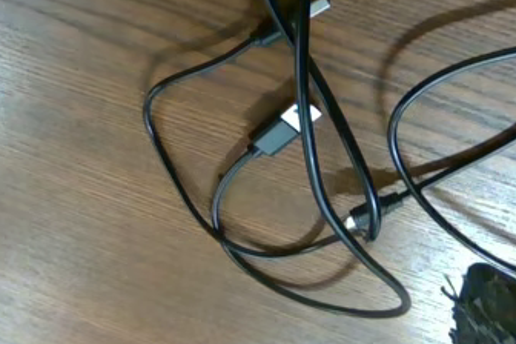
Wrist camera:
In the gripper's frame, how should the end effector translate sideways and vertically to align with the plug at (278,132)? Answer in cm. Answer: right 2.3 cm and down 2.7 cm
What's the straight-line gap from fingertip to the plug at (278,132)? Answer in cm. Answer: 11.8 cm
